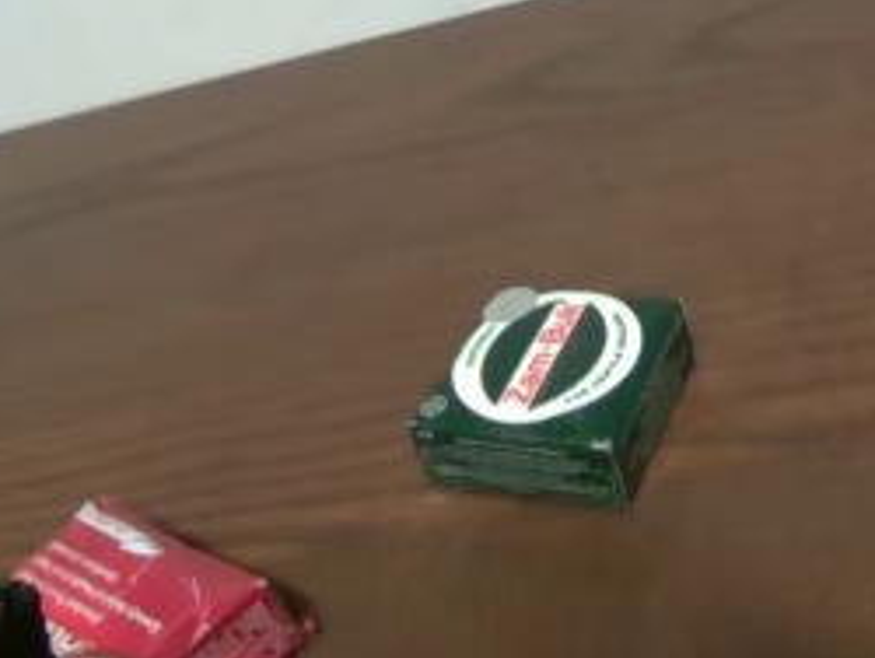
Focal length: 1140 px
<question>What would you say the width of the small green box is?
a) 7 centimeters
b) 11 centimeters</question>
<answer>a</answer>
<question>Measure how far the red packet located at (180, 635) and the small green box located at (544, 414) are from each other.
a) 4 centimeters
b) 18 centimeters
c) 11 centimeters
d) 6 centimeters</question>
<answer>c</answer>
